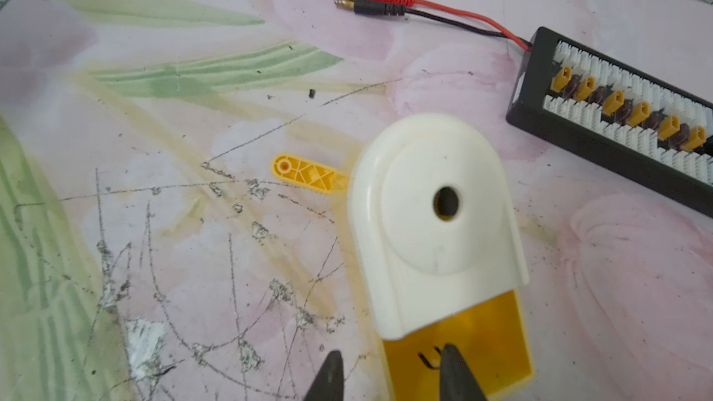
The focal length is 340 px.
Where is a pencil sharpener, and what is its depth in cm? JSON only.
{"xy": [431, 203], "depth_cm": 8.6}
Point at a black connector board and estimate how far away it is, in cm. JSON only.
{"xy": [641, 128], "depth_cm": 19.9}
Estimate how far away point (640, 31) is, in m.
0.265
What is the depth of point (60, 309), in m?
0.133
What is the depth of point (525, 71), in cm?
20.4
